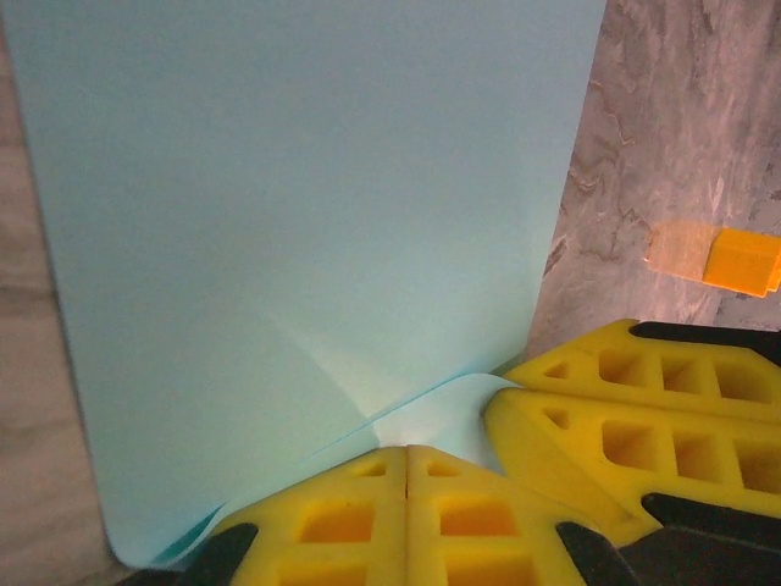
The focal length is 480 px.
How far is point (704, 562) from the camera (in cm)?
8.4
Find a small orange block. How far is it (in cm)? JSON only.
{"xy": [745, 261], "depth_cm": 32.3}
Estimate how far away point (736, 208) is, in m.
0.376
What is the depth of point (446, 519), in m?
0.071
